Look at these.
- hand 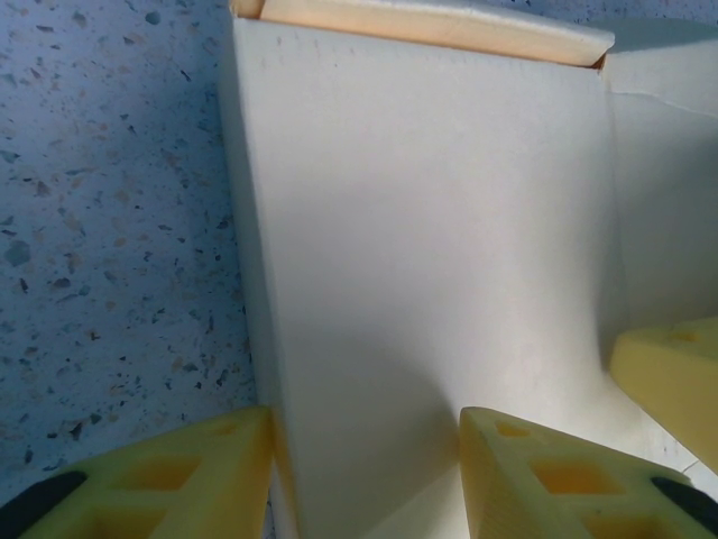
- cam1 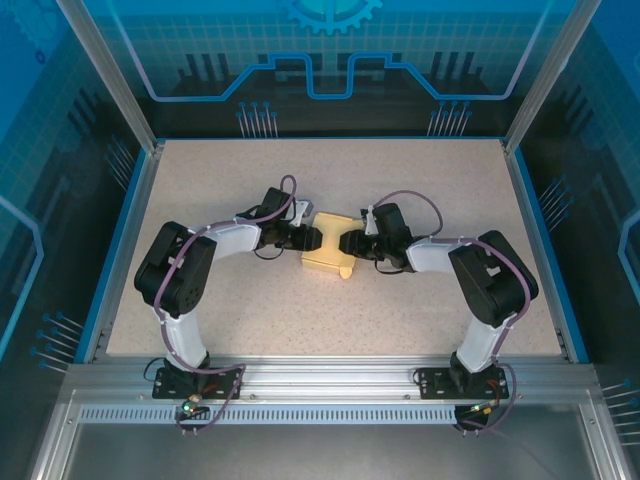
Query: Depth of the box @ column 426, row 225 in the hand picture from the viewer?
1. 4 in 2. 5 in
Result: 1. 4 in
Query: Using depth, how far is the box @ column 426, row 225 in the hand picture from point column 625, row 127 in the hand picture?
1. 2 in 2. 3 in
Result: 2. 3 in
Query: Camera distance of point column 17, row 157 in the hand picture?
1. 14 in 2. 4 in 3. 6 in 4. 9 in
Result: 2. 4 in
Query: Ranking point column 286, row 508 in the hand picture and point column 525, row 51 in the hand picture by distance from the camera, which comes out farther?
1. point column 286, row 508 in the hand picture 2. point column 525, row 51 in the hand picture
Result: 2. point column 525, row 51 in the hand picture
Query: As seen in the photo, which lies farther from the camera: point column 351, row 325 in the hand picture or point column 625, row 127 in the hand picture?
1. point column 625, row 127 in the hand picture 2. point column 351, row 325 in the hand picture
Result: 1. point column 625, row 127 in the hand picture
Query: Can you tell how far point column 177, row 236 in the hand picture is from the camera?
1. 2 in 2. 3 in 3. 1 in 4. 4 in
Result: 4. 4 in
